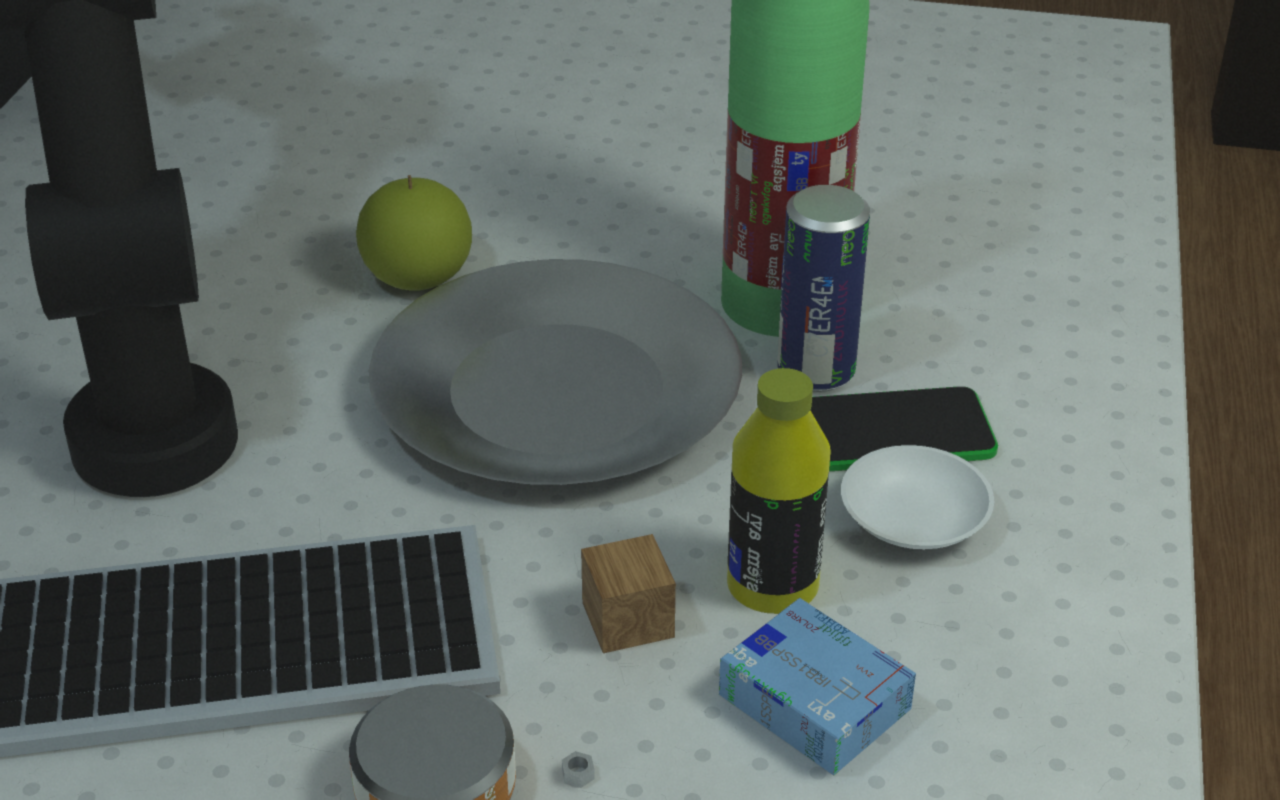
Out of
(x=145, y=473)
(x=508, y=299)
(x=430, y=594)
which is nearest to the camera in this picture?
(x=430, y=594)

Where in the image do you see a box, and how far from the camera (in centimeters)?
[816,685], 100.4 centimeters

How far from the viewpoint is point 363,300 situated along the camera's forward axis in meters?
1.336

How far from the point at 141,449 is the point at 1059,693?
1.857ft

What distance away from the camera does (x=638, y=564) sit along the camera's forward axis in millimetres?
1059

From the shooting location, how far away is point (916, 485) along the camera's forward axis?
1.172 metres

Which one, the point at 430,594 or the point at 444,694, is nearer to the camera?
the point at 444,694

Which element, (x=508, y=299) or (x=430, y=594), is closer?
(x=430, y=594)

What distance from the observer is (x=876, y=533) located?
1.113 m

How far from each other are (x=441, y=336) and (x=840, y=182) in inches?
11.42

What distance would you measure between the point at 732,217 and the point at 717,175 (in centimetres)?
20.7

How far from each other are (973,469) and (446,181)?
51.5cm

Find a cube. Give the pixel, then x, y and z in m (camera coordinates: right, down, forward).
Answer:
[628, 593], at (-0.006, 0.107, 1.040)

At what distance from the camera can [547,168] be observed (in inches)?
58.22

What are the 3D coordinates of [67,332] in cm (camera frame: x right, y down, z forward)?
(-39.9, -4.7, 130.5)

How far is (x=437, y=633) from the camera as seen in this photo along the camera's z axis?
3.452 feet

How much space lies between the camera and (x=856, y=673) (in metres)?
1.011

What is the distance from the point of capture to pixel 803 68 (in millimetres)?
1173

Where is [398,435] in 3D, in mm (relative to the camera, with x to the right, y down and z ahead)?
(-152, 22, 1180)
